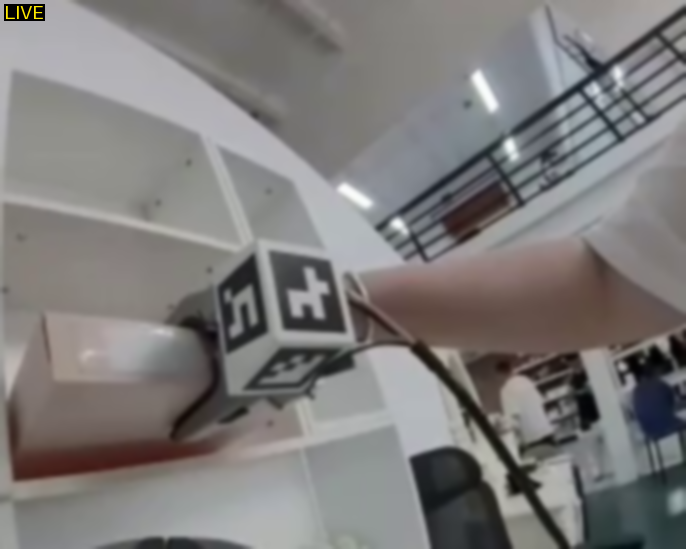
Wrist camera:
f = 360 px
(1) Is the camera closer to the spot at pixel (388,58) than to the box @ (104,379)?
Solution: No
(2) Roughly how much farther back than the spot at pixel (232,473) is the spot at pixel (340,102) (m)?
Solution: 4.842 meters
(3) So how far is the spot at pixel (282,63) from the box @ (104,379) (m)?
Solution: 5.559 meters
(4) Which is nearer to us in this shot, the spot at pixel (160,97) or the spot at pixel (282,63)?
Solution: The spot at pixel (160,97)
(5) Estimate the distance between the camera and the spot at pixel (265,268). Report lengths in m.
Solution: 0.207 meters
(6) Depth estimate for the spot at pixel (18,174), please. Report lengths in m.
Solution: 0.493 meters
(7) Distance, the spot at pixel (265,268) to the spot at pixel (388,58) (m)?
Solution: 5.813 meters
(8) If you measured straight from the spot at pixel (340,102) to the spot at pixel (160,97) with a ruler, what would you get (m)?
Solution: 4.654 meters
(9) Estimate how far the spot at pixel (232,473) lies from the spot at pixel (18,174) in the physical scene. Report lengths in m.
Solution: 0.709 meters
